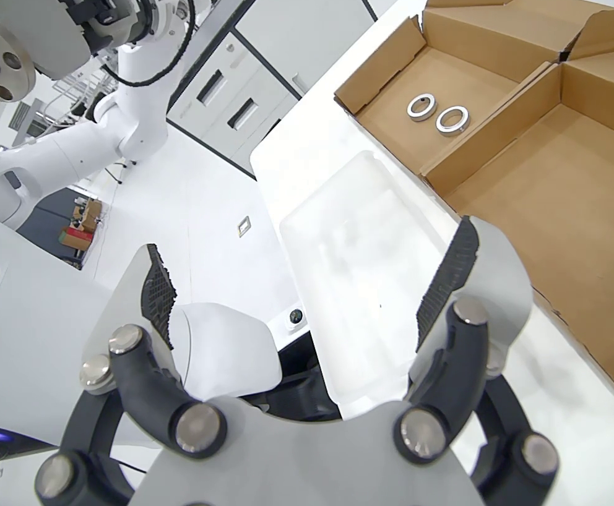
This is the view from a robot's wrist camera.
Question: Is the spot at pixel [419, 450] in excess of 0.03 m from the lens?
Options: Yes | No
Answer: Yes

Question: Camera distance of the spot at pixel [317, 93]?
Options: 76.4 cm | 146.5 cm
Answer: 76.4 cm

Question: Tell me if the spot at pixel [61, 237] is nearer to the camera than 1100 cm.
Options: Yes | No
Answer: Yes

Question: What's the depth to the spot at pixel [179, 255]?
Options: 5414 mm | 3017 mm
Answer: 3017 mm

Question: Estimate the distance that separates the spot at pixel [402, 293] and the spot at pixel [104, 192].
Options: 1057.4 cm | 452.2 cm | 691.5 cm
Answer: 691.5 cm

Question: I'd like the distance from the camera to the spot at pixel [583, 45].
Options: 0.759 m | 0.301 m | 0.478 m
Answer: 0.301 m

